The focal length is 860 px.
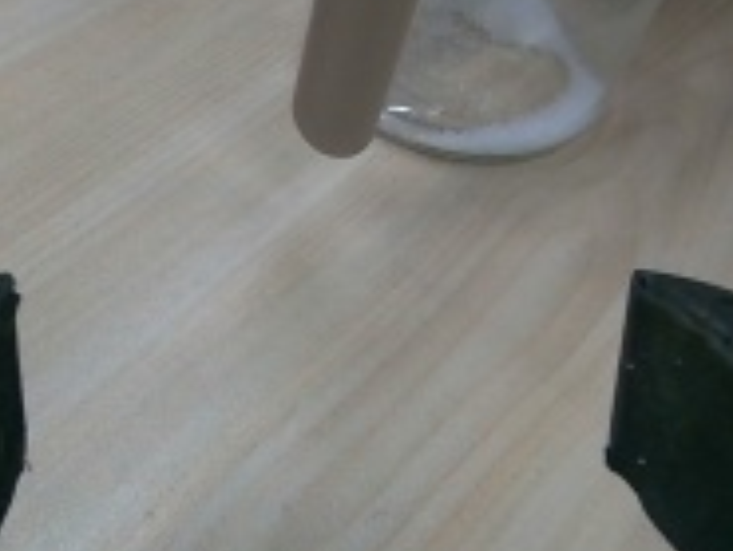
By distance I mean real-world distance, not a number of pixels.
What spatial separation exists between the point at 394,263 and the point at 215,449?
58 mm

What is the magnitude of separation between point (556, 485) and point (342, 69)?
83 millimetres

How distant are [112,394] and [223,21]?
115 millimetres

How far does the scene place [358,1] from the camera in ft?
0.471

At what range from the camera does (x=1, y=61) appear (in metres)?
0.197

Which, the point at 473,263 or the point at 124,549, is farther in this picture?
the point at 473,263

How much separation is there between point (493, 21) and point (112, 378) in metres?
0.104

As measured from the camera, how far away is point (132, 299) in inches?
6.42

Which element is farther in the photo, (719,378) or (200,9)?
(200,9)

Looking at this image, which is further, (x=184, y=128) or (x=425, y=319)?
(x=184, y=128)

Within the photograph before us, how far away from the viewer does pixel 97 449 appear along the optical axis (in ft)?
0.467

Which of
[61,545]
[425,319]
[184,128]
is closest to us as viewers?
[61,545]

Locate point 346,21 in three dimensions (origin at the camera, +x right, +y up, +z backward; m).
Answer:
(-0.004, 0.043, -0.147)

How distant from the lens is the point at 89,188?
0.178 metres

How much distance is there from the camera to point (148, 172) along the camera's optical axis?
185 millimetres

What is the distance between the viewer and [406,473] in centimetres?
15.3

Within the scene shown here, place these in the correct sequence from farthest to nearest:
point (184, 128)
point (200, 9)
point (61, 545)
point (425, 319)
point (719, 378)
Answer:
1. point (200, 9)
2. point (184, 128)
3. point (425, 319)
4. point (61, 545)
5. point (719, 378)

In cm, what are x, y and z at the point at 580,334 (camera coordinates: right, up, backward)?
(4.2, -1.2, -18.1)

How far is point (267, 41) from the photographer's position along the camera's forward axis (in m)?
0.222

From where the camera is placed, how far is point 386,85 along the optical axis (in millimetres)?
157

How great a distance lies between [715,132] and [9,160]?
175 mm

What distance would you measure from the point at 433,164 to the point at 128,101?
73mm

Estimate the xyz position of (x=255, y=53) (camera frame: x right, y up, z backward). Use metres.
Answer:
(-0.029, 0.057, -0.218)
